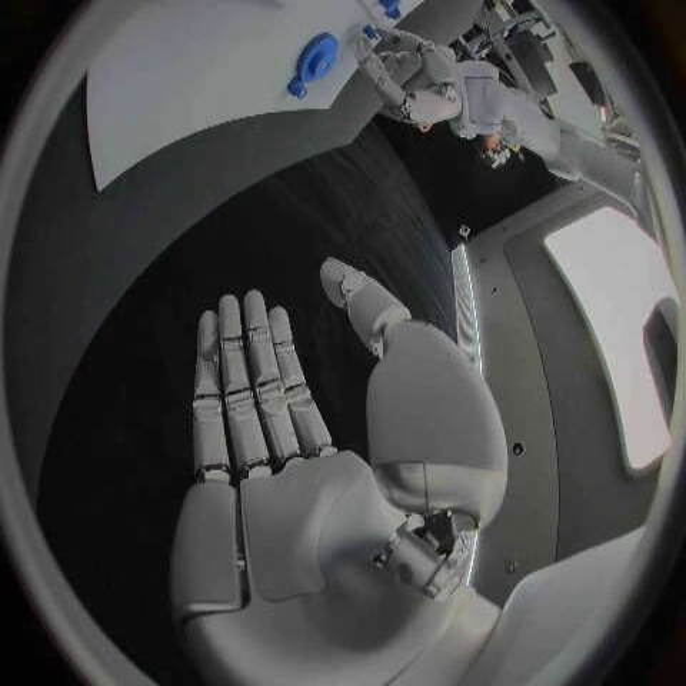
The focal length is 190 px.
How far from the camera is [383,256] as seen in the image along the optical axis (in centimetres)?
113.9

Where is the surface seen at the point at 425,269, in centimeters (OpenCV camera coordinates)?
(81.1, -53.5, 163.0)

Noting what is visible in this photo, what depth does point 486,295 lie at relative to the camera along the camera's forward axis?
6.139 feet

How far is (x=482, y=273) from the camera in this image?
205.4cm

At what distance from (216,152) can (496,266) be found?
9.298 ft

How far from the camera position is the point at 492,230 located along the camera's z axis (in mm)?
2132

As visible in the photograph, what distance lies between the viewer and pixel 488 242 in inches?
85.16

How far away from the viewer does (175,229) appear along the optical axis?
191mm

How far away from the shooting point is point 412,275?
139.3 cm

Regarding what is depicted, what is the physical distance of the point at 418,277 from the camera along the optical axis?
1463mm

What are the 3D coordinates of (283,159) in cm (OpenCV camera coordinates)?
(-11.4, -30.8, 32.8)

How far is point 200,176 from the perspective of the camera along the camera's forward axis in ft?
0.54

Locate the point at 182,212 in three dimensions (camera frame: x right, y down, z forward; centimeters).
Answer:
(-20.4, -13.6, 18.1)
